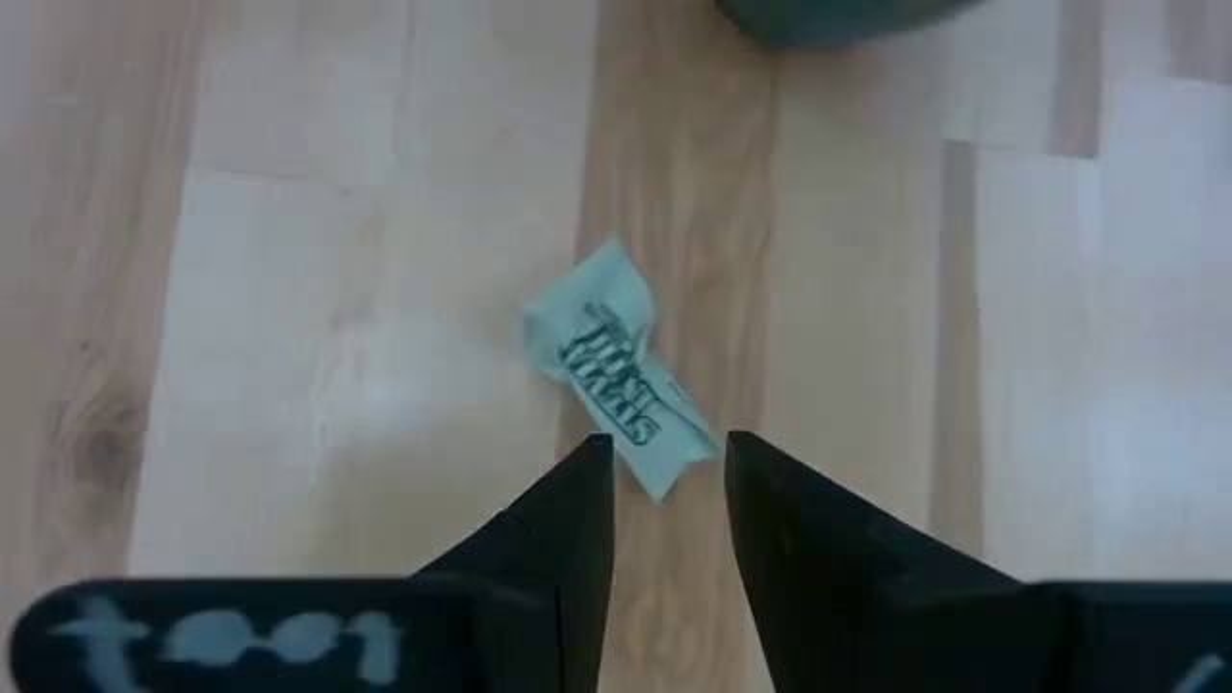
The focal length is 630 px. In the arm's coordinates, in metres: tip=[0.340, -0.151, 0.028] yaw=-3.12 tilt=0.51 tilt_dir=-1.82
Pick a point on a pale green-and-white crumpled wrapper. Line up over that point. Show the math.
Pale green-and-white crumpled wrapper: pixel (613, 366)
Where the gripper would land: (648, 458)
Error right in the picture ~ -0.008 m
Error up in the picture ~ 0.020 m
Picture right, in the arm's axes = (cos(yaw), sin(yaw)) = (cos(-3.12), sin(-3.12)) = (-1.000, -0.022)
Picture up, in the arm's axes = (-sin(yaw), cos(yaw)) = (0.022, -1.000)
Move = error right * picture right + error up * picture up = -0.008 * (-1.000, -0.022) + 0.020 * (0.022, -1.000) = (0.008, -0.020) m
Goal = tip + move = (0.340, -0.151) + (0.008, -0.020) = (0.348, -0.171) m
Length of the move = sqrt(0.008**2 + (-0.020)**2) = 0.022 m
Lined up before the move (within 0.02 m)? 0.022 >= 0.02, so no
